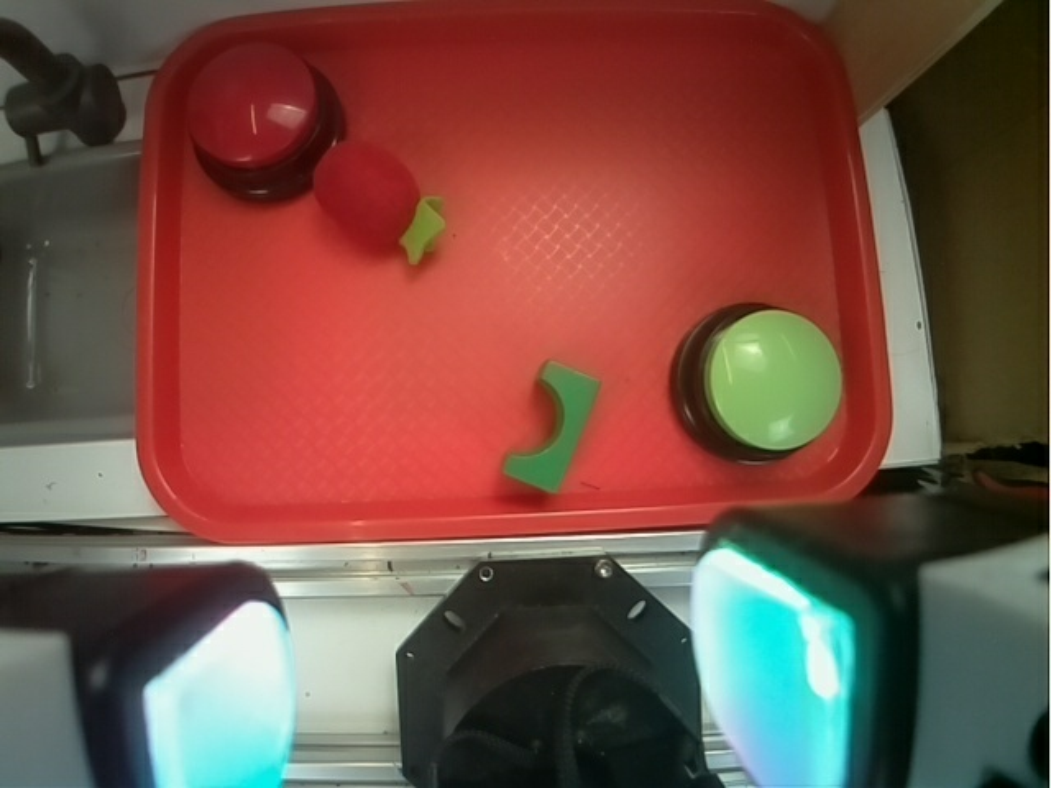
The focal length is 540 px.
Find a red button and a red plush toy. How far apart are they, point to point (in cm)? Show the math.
Red button: at (248, 110), depth ≈ 27.9 cm
Red plush toy: at (365, 191), depth ≈ 27.3 cm
Offset in the image plane ≈ 8.1 cm
Depth offset = 27.9 - 27.3 = 0.6 cm
Straight-line distance = sqrt(offset in the image plane^2 + depth offset^2) = sqrt(8.1^2 + 0.6^2) = 8.1 cm
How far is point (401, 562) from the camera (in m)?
0.296
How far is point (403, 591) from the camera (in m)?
0.296
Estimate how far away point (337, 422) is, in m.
0.300
